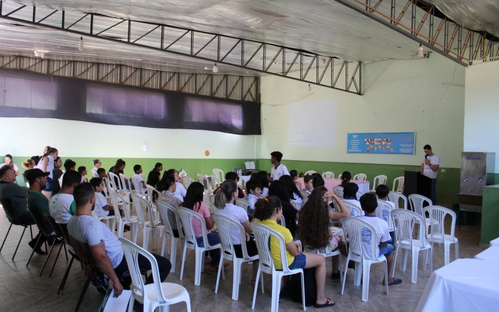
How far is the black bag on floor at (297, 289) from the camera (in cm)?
348.0
